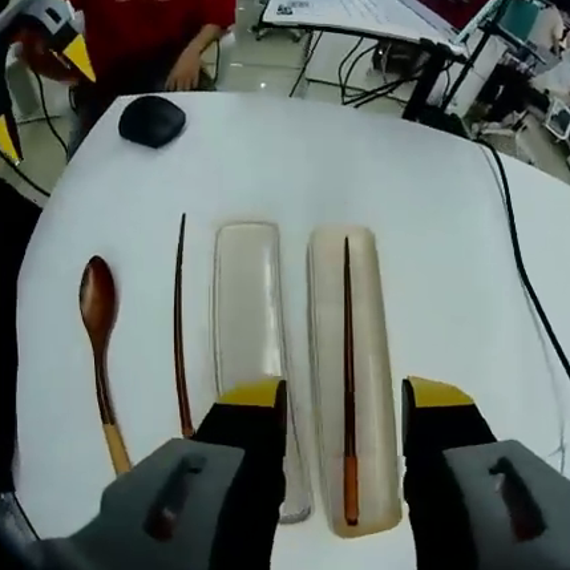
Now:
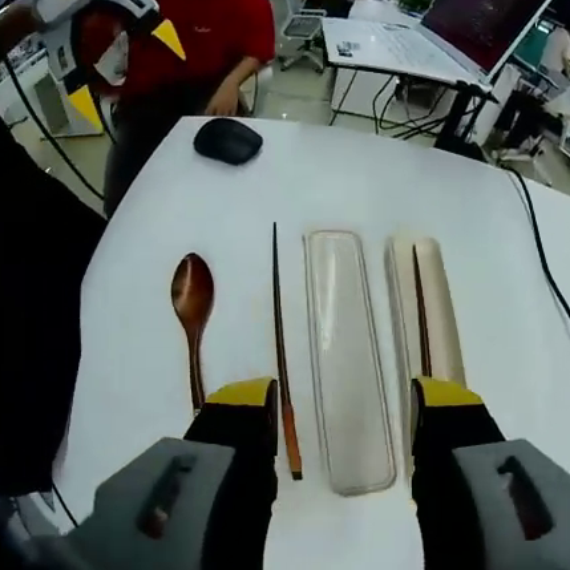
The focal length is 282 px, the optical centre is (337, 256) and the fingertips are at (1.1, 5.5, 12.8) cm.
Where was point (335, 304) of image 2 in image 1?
[241, 309]
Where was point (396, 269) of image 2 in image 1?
[316, 265]
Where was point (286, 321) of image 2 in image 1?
[186, 327]
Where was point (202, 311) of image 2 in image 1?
[106, 320]
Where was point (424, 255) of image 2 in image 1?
[356, 249]
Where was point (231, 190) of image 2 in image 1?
[148, 177]
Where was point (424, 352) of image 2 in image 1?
[347, 360]
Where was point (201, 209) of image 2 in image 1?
[116, 201]
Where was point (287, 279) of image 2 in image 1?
[191, 280]
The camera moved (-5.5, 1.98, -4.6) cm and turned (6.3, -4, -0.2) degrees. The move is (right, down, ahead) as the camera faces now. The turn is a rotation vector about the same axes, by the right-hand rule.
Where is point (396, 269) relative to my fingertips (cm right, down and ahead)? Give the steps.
Same point in image 1: (316, 265)
Lens distortion: small
With the camera's turn undone = (316, 265) rotated by (-6.3, 4, 0.2) degrees = (336, 296)
Shift in x = 336 − 396 = -60 px
Pixels from centre = 336 − 337 = -1 px
Depth = (focal length × move right − pixels from centre × move ahead) ÷ shift = (282 × (-5.5) − (-1) × (-4.6)) ÷ (-60) = (-1551 − 4.6) ÷ (-60) = -1555.6 ÷ (-60) = 25.9 cm
Right of the camera = (x − centre x) × depth ÷ focal length = (396 − 337) × 25.9 ÷ 282 = 5.4 cm
Down from the camera = (y − centre y) × depth ÷ focal length = (269 − 256) × 25.9 ÷ 282 = 1.2 cm
From the fingertips = (right, down, depth) − fingertips = (5.4, 1.2, 25.9) − (1.1, 5.5, 12.8) = (4.3, -4.3, 13.1) cm
Would closing now pinch that exact spot? no
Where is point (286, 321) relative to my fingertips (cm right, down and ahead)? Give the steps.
Same point in image 1: (186, 327)
Lens distortion: too large to triangulate
Estimated depth ≈ 22.7 cm
Right of the camera ≈ -4.3 cm
Down from the camera ≈ 5.4 cm
From the fingertips = (right, down, depth) − fingertips = (-4.3, 5.4, 22.7) − (1.1, 5.5, 12.8) = (-5.4, -0.1, 9.9) cm
Would closing now pinch that exact spot? no
